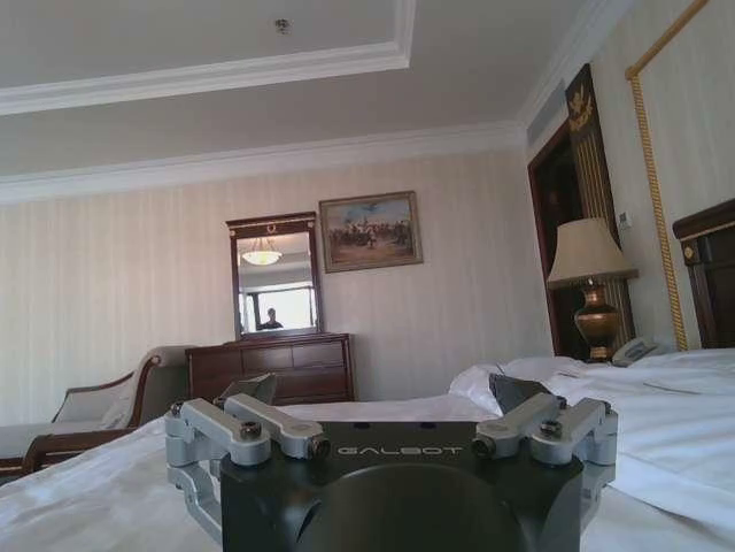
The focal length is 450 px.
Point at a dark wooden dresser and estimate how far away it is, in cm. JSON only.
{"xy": [310, 365], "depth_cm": 308.0}
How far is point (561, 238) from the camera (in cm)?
232.8
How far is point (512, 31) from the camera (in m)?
2.559
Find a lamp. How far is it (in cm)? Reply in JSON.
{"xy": [590, 258], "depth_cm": 217.3}
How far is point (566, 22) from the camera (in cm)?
252.5
